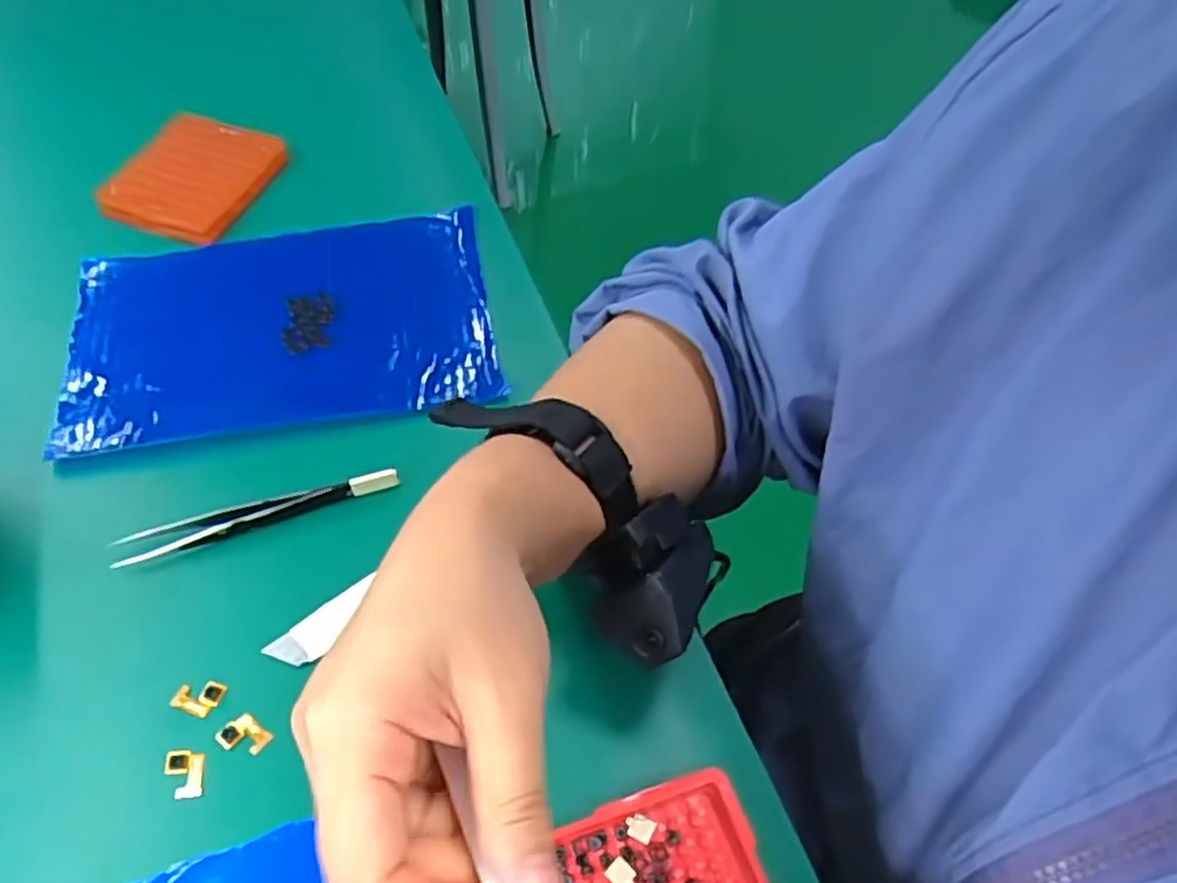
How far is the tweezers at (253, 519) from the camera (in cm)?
33.6
